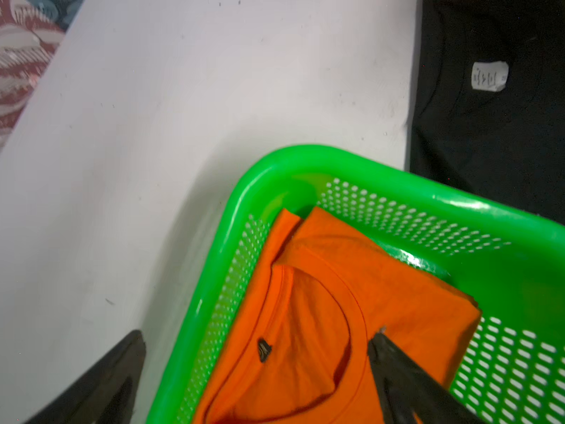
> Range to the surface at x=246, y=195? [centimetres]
The surface at x=246, y=195 sits about 17.6 centimetres away.
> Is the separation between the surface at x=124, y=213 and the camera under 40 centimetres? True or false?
true
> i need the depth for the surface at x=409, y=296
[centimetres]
Looks like 22.5 centimetres.
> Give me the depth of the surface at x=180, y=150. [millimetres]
It's roughly 284 millimetres from the lens.
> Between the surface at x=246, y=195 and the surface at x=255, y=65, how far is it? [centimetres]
Estimated: 19.5 centimetres.
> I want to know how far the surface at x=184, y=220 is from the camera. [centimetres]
Approximately 27.5 centimetres.
